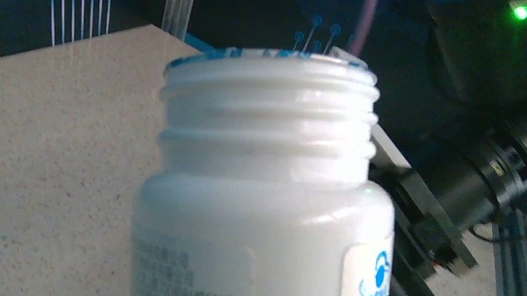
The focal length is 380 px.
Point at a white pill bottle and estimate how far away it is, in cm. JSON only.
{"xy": [264, 224], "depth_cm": 5.3}
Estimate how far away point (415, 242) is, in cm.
18.1
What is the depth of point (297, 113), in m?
0.055
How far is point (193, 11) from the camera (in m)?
0.777
